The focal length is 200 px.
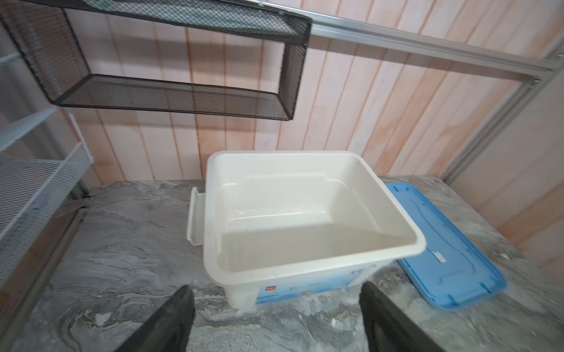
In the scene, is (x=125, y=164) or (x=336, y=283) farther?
(x=125, y=164)

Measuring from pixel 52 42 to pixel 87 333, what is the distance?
38.8cm

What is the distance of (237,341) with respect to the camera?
319mm

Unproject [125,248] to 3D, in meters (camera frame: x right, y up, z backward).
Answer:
(-0.302, -0.126, -0.395)

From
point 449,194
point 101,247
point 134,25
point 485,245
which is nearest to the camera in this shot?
point 134,25

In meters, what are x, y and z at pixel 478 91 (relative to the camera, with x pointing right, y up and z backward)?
(0.584, 0.244, -0.569)

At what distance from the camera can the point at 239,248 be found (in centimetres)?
42.6

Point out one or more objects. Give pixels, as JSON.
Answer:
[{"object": "open white bin", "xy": [305, 259]}]

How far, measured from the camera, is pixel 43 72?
0.24 metres

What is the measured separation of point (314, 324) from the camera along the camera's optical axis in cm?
35.3

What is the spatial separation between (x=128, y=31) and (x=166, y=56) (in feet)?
0.20

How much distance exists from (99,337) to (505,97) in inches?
43.76

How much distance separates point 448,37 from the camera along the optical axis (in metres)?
0.46

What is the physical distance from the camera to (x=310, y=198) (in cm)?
49.9

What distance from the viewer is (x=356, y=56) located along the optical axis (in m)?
0.45

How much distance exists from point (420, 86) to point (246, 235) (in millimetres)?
579

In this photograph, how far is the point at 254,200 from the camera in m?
0.46

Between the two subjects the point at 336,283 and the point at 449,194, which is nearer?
the point at 336,283
